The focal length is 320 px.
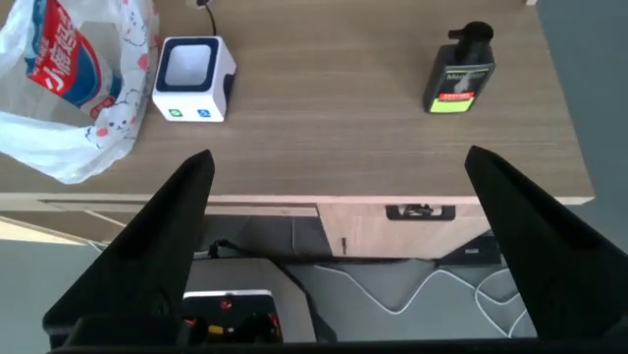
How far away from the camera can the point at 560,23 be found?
1470 mm

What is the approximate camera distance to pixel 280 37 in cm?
55.7

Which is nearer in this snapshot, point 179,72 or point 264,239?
point 179,72

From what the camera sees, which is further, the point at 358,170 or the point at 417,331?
the point at 417,331

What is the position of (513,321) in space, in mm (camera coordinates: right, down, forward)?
(631, 472, 1019)

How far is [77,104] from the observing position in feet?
1.556

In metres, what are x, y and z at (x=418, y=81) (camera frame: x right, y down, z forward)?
(0.158, -0.143, 0.496)

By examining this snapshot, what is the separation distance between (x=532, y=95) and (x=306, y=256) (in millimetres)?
829

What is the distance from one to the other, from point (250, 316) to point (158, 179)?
1.968 feet

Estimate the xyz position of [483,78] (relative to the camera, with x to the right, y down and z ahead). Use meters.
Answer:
(0.205, -0.117, 0.394)

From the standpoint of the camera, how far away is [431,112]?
18.41 inches

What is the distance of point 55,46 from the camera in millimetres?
438

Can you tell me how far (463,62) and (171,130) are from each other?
1.385 feet

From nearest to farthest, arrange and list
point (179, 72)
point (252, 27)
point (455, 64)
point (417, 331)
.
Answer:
point (455, 64) < point (179, 72) < point (252, 27) < point (417, 331)

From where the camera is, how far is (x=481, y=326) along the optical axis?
1023 mm

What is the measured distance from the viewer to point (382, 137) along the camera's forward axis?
0.464 m

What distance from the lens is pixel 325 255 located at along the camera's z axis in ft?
3.628

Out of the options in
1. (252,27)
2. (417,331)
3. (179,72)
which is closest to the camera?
(179,72)

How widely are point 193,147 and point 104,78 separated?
19.3 centimetres

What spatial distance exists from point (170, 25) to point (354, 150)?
1.409 ft

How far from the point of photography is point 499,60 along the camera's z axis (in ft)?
1.639

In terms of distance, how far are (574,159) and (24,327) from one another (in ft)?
5.569
